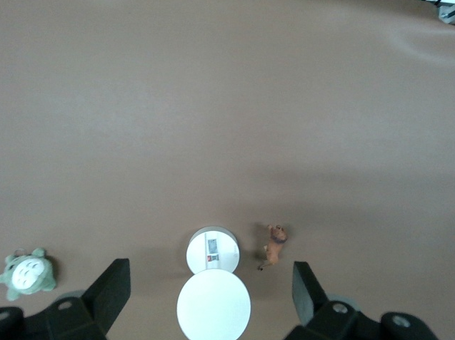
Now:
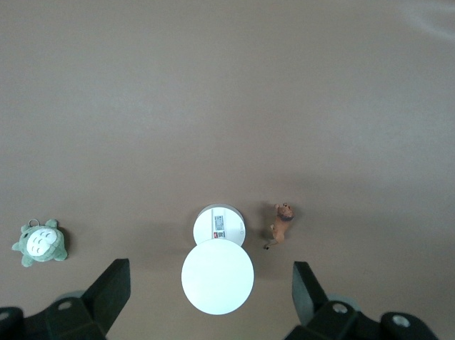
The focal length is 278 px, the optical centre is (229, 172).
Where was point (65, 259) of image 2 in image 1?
[54, 288]
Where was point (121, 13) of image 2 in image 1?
[107, 37]
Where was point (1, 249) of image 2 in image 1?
out of view
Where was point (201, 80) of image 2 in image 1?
[190, 103]
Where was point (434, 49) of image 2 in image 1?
[418, 69]
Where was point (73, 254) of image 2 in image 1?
[63, 282]
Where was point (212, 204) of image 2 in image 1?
[205, 227]
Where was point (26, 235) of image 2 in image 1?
[11, 267]
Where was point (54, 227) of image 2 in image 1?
[42, 257]
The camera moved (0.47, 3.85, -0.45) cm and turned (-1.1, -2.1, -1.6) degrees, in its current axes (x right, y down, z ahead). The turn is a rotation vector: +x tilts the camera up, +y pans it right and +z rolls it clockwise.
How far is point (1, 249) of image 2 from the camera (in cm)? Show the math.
Match in image 1: out of view, so can't triangulate
Depth by eye: about 66.6 cm
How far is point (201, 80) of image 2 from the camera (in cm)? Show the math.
Match in image 1: (190, 103)
Lens distortion: small
Without the rotation = (190, 103) rotated by (1.1, 2.1, 1.6) degrees = (202, 97)
Shift in y = 97 - 80 = 17 px
Pixels from centre = 97 - 172 = -75 px
Depth = (focal length * move down - pixels from centre * move ahead) / shift = (278 * 3.85 - (-75) * (-0.45)) / 17 = (1070.3 - 33.75) / 17 = 1036.55 / 17 = 61.0 cm
